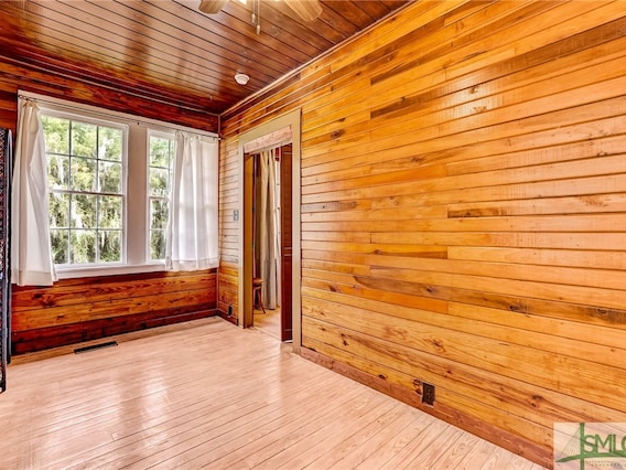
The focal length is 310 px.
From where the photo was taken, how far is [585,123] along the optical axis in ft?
5.14

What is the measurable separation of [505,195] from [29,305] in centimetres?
448

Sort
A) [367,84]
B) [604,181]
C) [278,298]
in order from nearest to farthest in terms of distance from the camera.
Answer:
[604,181], [367,84], [278,298]

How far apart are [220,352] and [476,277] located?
2.61 metres

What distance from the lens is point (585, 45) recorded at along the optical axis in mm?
1567

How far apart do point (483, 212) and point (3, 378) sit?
12.5 feet

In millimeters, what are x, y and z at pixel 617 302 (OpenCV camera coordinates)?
(1459, 325, 1482)

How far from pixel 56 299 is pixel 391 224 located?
3673mm

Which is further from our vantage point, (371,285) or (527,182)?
(371,285)

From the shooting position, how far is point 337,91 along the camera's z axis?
2849 millimetres

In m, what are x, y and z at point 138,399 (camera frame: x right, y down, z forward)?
(-1.32, 1.25, 2.36)

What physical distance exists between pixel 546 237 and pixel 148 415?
9.04ft

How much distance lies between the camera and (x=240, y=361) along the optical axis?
307 centimetres

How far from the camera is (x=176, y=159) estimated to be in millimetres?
4194

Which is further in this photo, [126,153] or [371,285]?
[126,153]

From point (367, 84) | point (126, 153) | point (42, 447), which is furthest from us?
point (126, 153)

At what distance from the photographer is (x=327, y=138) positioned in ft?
9.66

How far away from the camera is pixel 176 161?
13.8ft

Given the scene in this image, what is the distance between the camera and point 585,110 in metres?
1.57

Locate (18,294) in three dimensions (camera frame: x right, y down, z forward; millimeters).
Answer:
(-3046, 610, 3222)

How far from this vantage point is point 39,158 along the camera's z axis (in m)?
3.24

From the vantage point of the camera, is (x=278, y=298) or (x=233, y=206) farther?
(x=278, y=298)

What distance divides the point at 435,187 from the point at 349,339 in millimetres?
1466
